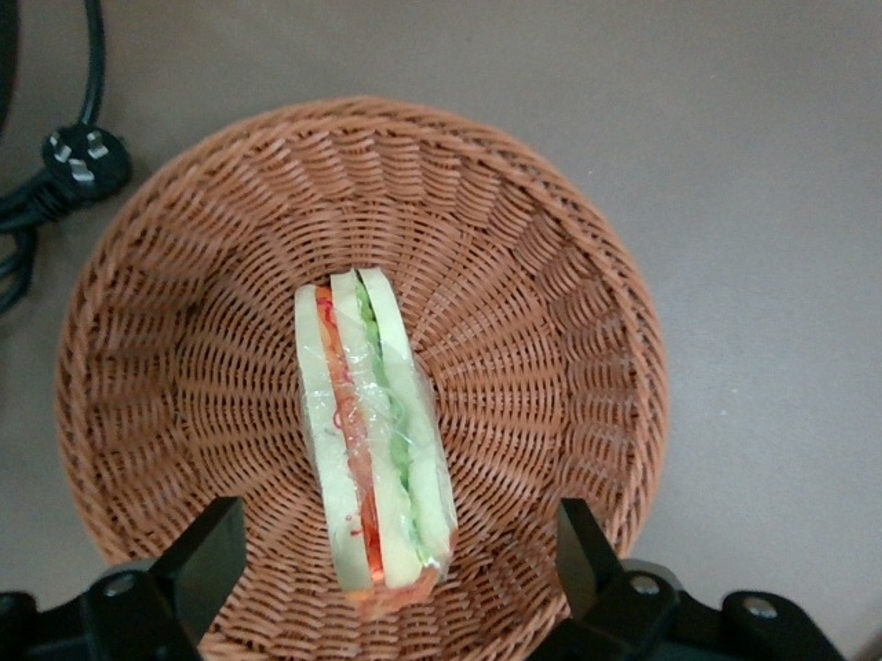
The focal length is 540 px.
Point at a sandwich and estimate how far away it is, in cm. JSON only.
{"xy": [372, 437], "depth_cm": 21.5}
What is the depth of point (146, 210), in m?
0.243
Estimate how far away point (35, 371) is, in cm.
30.5
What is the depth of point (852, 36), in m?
0.292
